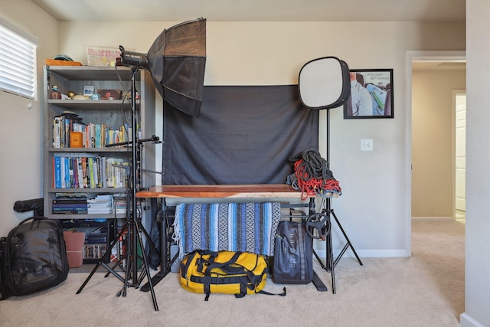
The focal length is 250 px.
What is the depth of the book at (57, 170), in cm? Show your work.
Edge pixels: (57, 156), (57, 188)
Real span ≈ 28.6 cm
Span in pixels = 188 - 156 = 32 px
Depth = focal length * real span / span in pixels = 250 * 28.6 / 32 = 223.4 cm
